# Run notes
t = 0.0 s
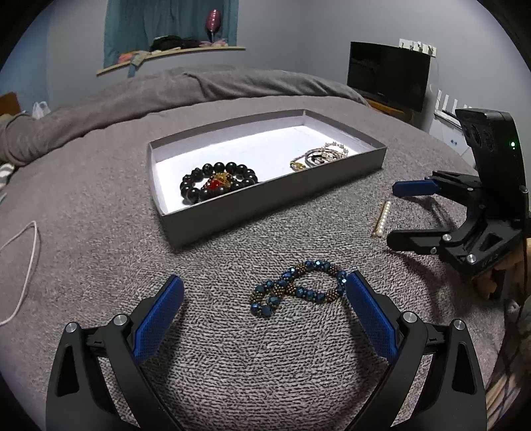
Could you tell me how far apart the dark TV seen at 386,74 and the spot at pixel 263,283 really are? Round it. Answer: 1.70 m.
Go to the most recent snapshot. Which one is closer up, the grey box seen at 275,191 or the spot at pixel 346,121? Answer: The grey box seen at 275,191.
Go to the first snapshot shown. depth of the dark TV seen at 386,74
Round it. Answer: 1.04 m.
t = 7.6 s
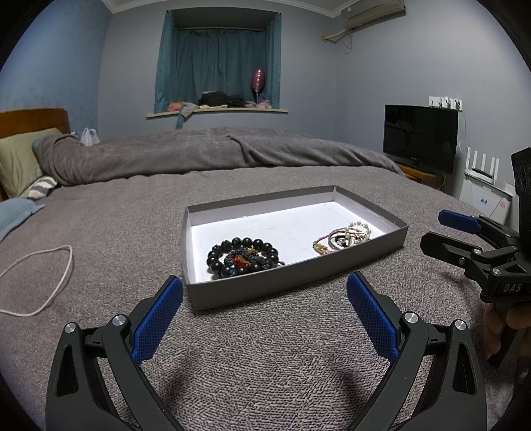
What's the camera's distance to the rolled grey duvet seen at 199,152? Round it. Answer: 0.72 m.
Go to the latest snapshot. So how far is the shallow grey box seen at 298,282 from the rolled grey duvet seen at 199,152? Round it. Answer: 0.67 m.
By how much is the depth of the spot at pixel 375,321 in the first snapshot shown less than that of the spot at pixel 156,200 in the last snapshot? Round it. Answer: 0.38 m.
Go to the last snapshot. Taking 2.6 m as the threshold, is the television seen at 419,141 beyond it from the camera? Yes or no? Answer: No.
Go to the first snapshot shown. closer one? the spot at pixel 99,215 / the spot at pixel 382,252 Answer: The spot at pixel 382,252.
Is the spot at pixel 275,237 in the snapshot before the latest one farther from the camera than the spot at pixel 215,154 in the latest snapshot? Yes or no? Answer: No.
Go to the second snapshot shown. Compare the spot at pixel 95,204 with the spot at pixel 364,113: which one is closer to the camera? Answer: The spot at pixel 95,204.
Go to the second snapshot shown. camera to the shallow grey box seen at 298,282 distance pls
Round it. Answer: 0.20 m.
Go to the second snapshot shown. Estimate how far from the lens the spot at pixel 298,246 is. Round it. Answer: 0.27 m.
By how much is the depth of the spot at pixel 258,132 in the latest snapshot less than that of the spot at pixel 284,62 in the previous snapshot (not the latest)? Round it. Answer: 0.73 m.
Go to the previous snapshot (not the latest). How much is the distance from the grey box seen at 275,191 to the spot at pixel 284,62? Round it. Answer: 2.66 m.
